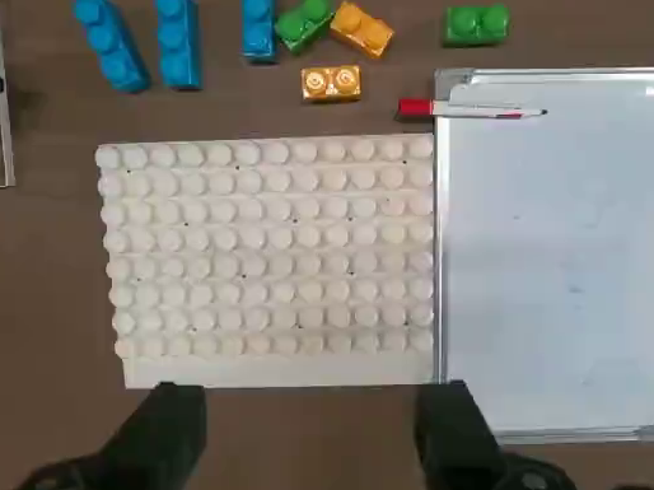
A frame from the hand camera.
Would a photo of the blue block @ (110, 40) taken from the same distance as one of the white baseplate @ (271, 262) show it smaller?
yes
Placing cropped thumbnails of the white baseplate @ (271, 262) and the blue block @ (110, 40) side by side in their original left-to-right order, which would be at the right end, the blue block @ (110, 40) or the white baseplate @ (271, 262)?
the white baseplate
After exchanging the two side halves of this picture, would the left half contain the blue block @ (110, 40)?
no
